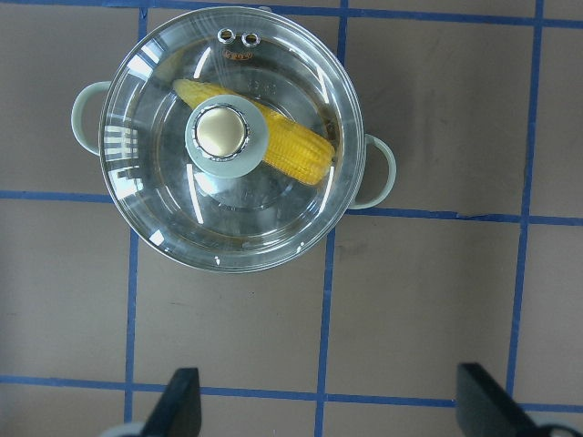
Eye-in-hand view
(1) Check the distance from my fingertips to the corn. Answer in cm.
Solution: Approx. 28.9 centimeters.
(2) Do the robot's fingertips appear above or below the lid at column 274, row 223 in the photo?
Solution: Below.
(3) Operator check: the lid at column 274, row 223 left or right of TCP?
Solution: Left.
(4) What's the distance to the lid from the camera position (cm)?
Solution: Approx. 44.1 centimeters.
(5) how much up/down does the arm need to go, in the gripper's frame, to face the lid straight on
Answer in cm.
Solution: 2.7 centimeters up.
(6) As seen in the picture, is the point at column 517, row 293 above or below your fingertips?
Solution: Above.
